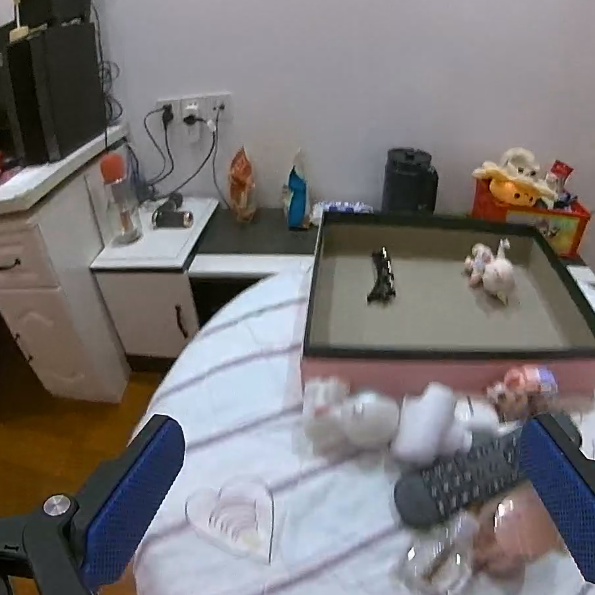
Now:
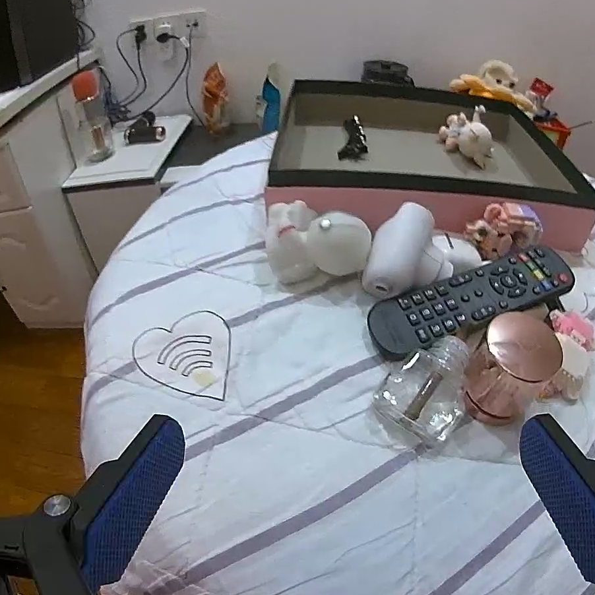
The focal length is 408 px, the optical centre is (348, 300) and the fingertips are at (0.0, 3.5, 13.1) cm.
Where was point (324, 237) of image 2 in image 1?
[357, 420]
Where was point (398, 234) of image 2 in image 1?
[423, 418]
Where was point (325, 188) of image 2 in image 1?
[357, 363]
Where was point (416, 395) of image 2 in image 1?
[432, 560]
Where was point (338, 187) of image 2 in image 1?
[368, 361]
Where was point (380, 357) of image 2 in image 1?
[403, 523]
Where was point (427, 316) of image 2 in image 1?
[446, 490]
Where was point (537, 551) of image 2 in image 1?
out of view
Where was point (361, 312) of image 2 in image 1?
[388, 481]
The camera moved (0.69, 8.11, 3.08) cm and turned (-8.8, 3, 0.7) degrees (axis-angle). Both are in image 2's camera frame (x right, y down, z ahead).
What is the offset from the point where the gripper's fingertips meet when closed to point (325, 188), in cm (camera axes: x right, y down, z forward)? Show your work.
Match in image 1: (357, 363)
Lens distortion: small
With the camera's turn undone = (357, 363) rotated by (8.8, -3, -0.7) degrees = (336, 300)
Shift in y = 300 − 188 = 112 px
Pixels from centre = 300 − 300 = 0 px
Depth = (focal length × move down − pixels from centre × move ahead) / shift = (408 × 8.11 − 0 × 3.08) / 112 = (3308.88 − 0) / 112 = 3308.88 / 112 = 29.5 cm
Right of the camera ≈ -1.7 cm
Down from the camera ≈ -8.3 cm
Offset = (right, down, depth) − fingertips = (-1.7, -8.3, 29.5) − (0.0, 3.5, 13.1) = (-1.7, -11.8, 16.4) cm
Between the fingers? no
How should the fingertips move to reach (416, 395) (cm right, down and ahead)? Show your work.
Match in image 1: (432, 560)
Lens distortion: too large to triangulate
Estimated depth ≈ 21.8 cm
Right of the camera ≈ 3.8 cm
Down from the camera ≈ 5.2 cm
Offset = (right, down, depth) − fingertips = (3.8, 5.2, 21.8) − (0.0, 3.5, 13.1) = (3.8, 1.7, 8.7) cm
Between the fingers? no
